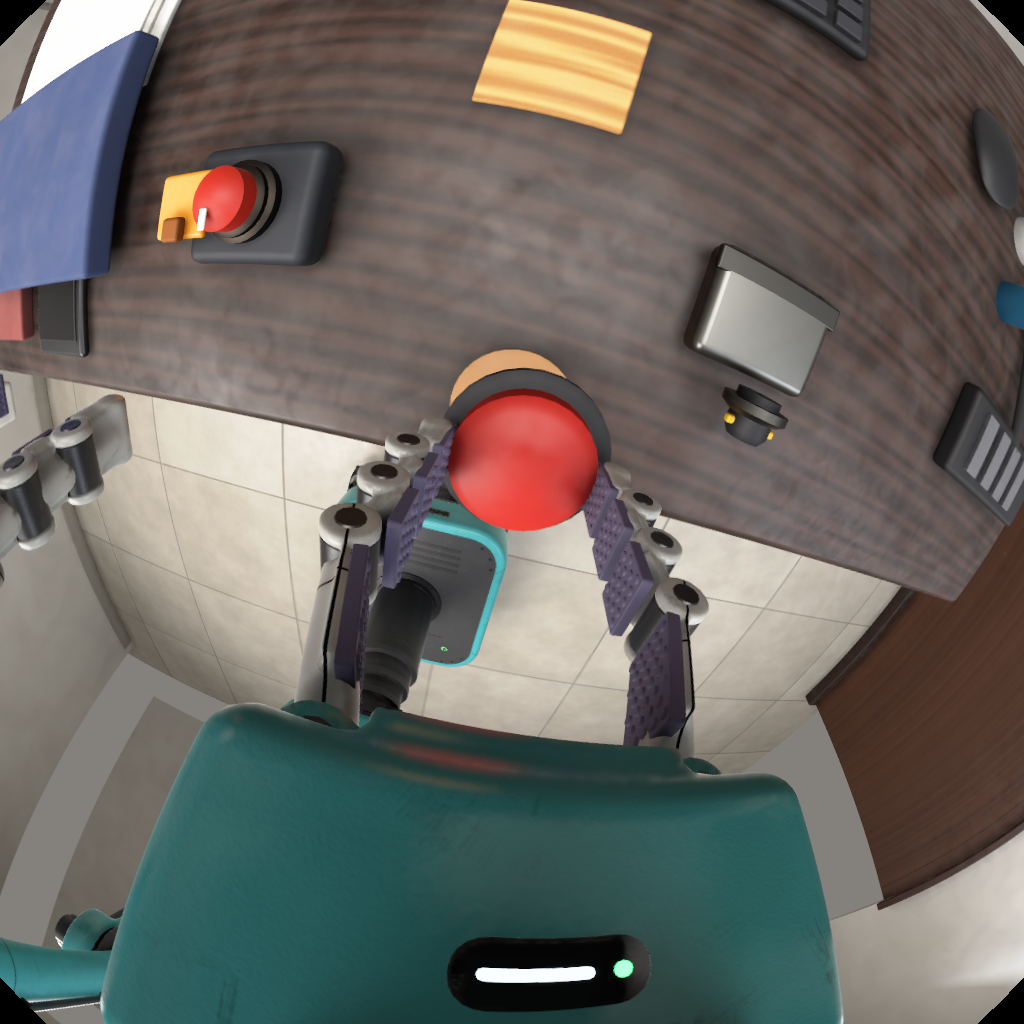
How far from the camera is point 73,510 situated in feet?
4.33

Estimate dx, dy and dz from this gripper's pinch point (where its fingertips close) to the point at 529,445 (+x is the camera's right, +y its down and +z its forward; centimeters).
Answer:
(0.3, -1.5, 0.0)

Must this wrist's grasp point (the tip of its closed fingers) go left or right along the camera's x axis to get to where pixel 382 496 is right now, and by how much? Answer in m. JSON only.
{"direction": "left", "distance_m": 0.037}

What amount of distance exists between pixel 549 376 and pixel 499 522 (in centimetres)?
6.1

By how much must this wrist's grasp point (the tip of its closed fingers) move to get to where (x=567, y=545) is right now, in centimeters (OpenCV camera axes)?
(16.8, 11.2, 112.6)

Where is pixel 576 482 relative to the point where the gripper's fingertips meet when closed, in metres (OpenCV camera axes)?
(0.021, -0.002, 0.007)

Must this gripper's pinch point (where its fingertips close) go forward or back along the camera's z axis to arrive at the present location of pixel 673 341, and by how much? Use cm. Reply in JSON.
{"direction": "forward", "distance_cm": 11.1}

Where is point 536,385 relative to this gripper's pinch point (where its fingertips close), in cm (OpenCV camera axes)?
(0.6, -3.8, 0.2)

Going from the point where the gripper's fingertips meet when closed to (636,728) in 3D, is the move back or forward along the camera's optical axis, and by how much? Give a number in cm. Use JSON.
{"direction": "back", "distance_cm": 7.0}

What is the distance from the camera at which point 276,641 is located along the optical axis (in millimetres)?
1646

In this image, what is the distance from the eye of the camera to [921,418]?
0.858ft

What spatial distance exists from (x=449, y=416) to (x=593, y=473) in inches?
2.37

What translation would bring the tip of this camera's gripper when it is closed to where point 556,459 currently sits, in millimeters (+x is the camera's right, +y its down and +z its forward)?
(13, -10, 2)

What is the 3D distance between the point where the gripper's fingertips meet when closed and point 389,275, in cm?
20.0

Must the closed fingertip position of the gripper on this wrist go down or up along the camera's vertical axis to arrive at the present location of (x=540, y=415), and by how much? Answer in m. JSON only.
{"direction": "up", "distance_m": 0.025}

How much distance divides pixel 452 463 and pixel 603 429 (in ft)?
0.20

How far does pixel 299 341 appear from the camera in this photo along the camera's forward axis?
0.27m

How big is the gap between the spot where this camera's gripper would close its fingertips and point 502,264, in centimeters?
17.8

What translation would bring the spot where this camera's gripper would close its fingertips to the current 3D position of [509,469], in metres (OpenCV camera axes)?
(-0.004, -0.007, 0.005)

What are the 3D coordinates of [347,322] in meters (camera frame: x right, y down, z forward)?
(-0.118, -0.136, 0.262)
